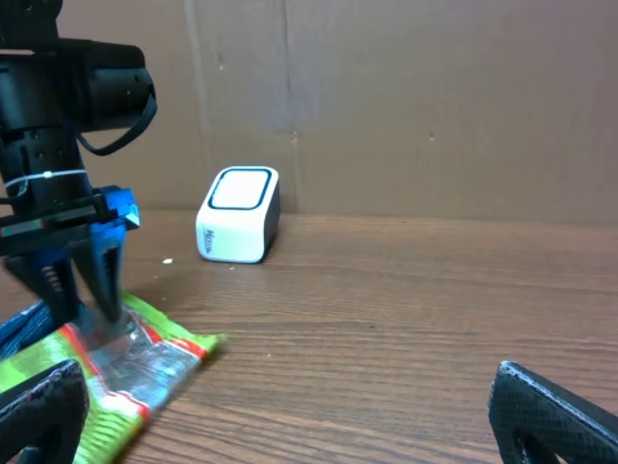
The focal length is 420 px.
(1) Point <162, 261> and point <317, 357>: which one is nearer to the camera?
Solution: From the camera's viewpoint, the closer of point <162, 261> and point <317, 357> is point <317, 357>.
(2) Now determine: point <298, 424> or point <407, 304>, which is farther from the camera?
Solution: Between point <298, 424> and point <407, 304>, the more distant from the lens is point <407, 304>.
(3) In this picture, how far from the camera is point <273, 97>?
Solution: The image puts point <273, 97> at a depth of 23.9 inches.
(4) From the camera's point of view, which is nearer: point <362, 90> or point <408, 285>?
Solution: Point <362, 90> and point <408, 285> differ in depth, and the closer of them is point <408, 285>.
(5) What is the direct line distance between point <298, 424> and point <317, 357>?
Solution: The segment joining point <298, 424> and point <317, 357> has a length of 2.8 inches.
